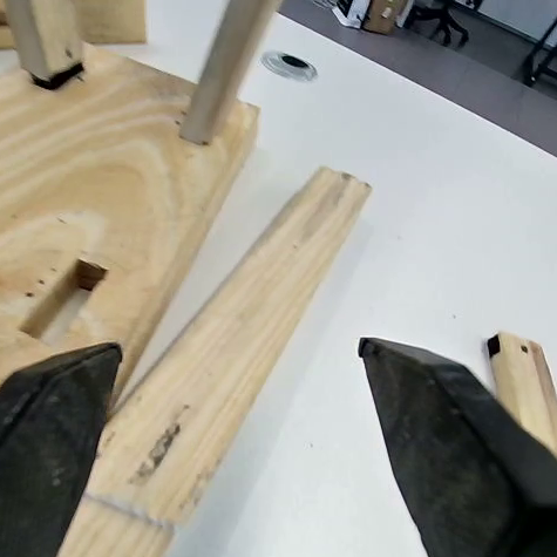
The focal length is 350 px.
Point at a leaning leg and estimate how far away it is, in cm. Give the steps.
Pixel: (49, 35)
Opposite edges: (15, 48), (79, 31)
Size in the image = √((79 − 15)² + (48 − 31)²) = 66 px
Actual size ≈ 3.5 cm
Distance from the camera = focal length × actual size / size in the image = 350 × 3.5 / 66 = 18.6 cm
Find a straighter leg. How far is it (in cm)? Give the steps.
Pixel: (228, 60)
Opposite edges: (206, 57), (245, 76)
Size in the image = √((245 − 206)² + (76 − 57)²) = 43 px
Actual size ≈ 2.0 cm
Distance from the camera = focal length × actual size / size in the image = 350 × 2.0 / 43 = 16.3 cm
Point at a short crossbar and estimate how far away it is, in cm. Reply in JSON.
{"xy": [525, 388], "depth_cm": 17.4}
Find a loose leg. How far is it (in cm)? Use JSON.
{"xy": [235, 340], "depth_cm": 14.4}
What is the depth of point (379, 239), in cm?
22.0
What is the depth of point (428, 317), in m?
0.195
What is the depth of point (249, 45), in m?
0.160
